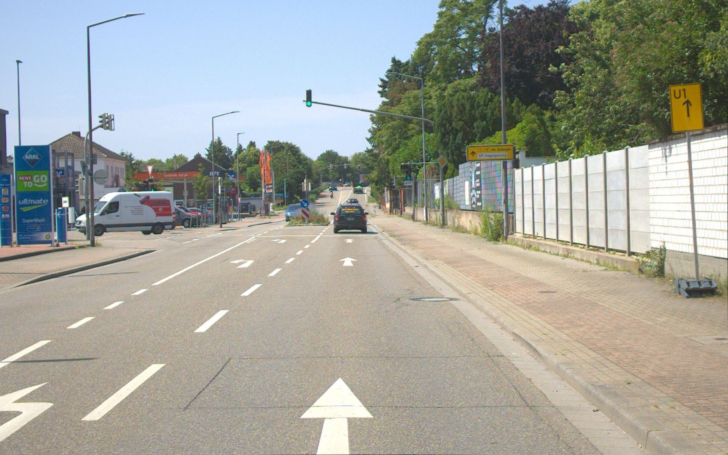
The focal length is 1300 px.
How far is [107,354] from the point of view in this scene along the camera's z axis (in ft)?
42.6

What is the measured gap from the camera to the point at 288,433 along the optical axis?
8.47m

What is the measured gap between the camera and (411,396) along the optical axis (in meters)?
10.1

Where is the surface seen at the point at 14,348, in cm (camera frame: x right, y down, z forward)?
(-376, 135, 1408)

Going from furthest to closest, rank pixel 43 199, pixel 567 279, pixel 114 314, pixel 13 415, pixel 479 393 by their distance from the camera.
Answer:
1. pixel 43 199
2. pixel 567 279
3. pixel 114 314
4. pixel 479 393
5. pixel 13 415

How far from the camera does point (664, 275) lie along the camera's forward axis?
21.4m

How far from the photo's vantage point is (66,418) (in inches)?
360

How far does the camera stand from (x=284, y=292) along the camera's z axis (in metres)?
21.6

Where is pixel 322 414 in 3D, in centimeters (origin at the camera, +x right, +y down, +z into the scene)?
(-28, 135, 919)

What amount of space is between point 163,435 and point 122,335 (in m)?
6.83

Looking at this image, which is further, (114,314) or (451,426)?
(114,314)

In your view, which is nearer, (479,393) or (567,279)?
(479,393)

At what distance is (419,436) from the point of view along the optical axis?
845 centimetres

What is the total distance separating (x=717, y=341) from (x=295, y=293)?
9810 mm

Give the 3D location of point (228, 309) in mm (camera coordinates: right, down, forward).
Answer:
(-1852, 1204, 18056)

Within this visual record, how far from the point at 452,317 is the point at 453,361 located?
4349 mm

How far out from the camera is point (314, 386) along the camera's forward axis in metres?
10.6

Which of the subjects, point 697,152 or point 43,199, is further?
point 43,199

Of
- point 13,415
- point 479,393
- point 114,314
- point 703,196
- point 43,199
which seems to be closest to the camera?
point 13,415

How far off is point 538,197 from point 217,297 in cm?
1938

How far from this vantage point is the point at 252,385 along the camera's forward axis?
35.6ft

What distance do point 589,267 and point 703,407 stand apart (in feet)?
54.5

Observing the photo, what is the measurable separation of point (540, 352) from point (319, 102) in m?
52.6
